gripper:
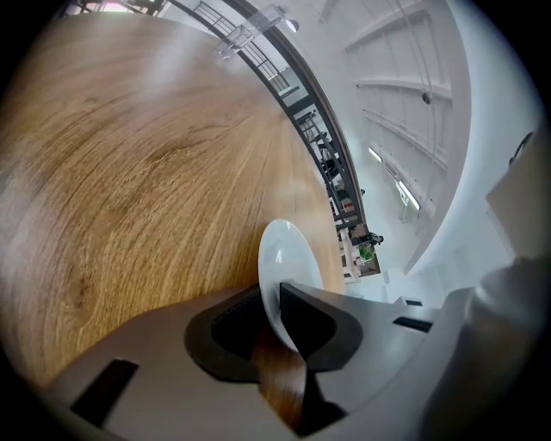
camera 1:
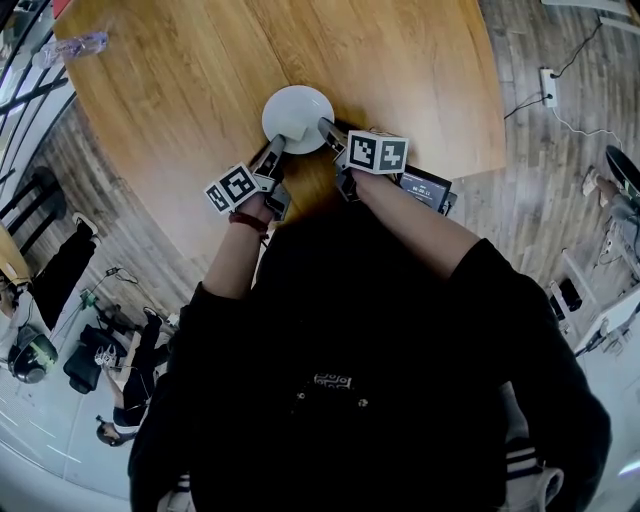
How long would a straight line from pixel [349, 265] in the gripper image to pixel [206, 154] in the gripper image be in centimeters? 154.6 cm.
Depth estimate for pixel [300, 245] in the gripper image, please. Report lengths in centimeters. 15.8 cm.
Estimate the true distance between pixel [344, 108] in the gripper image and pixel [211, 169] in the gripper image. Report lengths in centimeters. 627.2 cm.
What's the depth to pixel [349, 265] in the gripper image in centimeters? 124.7 cm.
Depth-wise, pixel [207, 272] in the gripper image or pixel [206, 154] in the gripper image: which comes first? Pixel [207, 272] in the gripper image.
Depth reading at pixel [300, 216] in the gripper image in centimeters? 24.0 cm.
